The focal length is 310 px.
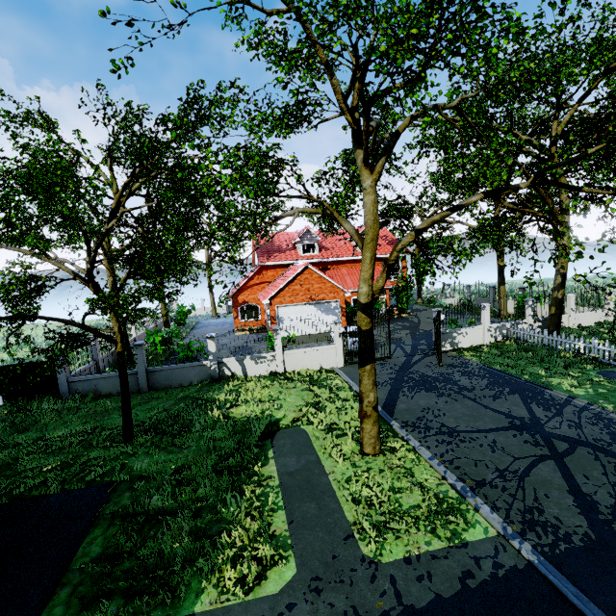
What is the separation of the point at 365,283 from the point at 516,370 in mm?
11015

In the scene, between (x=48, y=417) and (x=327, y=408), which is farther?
(x=48, y=417)

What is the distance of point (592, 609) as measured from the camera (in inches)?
184

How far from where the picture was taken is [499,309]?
27250 mm

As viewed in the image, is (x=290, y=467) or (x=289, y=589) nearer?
(x=289, y=589)

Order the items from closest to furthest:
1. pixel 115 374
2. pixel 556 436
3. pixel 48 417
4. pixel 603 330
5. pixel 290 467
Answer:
1. pixel 290 467
2. pixel 556 436
3. pixel 48 417
4. pixel 115 374
5. pixel 603 330

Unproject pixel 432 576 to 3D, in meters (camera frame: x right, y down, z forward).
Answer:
(2.12, 4.55, 5.23)

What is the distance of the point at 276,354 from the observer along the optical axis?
631 inches

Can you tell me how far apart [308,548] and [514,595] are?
342cm

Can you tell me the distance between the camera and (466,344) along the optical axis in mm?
18812

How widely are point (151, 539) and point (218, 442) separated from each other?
3604mm

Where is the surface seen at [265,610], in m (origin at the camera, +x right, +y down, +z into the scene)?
(-0.67, 4.74, 4.82)

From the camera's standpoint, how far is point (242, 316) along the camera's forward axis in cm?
2898

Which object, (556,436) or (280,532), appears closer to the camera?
(280,532)

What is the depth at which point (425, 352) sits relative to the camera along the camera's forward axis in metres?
18.4

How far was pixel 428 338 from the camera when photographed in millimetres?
21781

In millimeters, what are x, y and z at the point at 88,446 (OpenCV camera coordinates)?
(-7063, 4435, 9891)

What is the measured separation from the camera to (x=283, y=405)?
39.4ft

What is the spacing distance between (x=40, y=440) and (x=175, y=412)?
4258mm

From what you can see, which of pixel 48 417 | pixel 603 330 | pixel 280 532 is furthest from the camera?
pixel 603 330

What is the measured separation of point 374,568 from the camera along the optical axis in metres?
5.40

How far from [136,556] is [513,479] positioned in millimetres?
8417

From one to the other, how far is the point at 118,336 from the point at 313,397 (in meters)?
7.37
